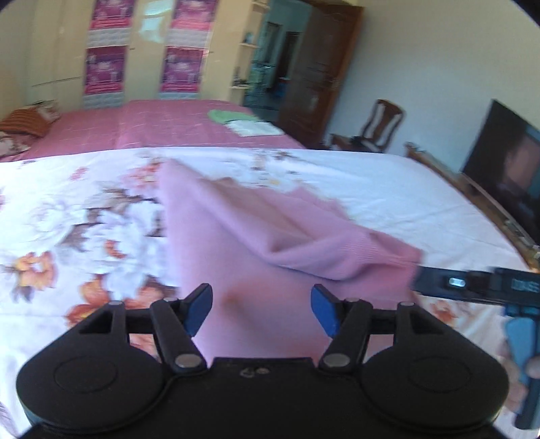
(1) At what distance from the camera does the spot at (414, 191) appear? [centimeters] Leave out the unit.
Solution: 54.9
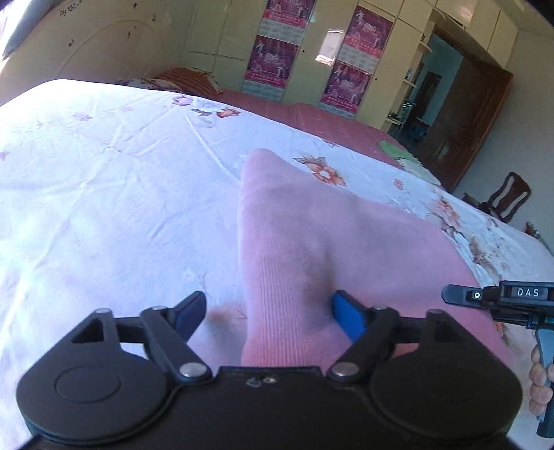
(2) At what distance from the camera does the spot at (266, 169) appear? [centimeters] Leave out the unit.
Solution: 22.1
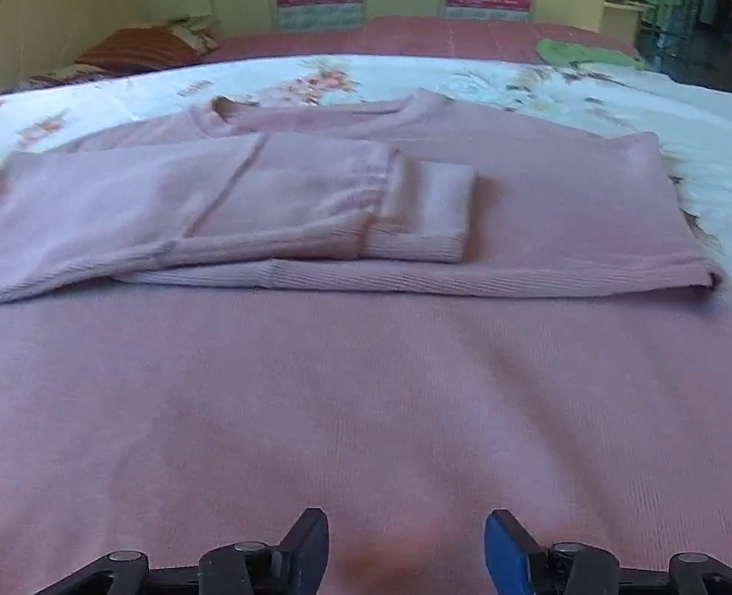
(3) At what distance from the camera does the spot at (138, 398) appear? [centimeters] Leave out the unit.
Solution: 21.1
